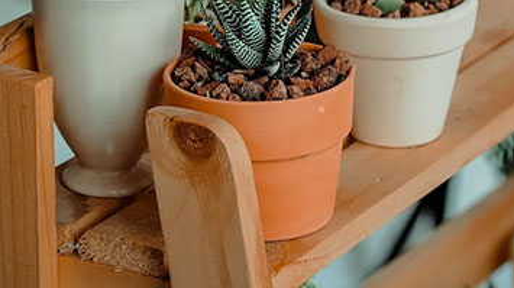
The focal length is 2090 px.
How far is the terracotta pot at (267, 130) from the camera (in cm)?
121.3
